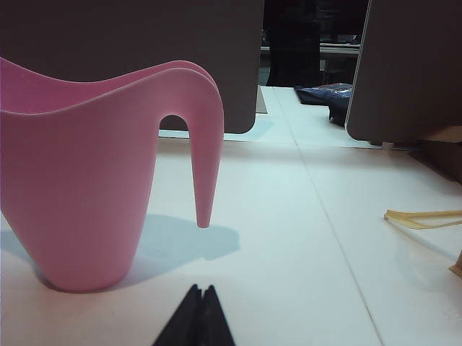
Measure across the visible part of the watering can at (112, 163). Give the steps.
Physical size ~ 20.5 cm
Edge pixels: (112, 78), (112, 285)
Size in the image = 285 - 78 = 207 px
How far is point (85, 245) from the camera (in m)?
0.281
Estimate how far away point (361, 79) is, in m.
0.667
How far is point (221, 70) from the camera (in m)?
0.667
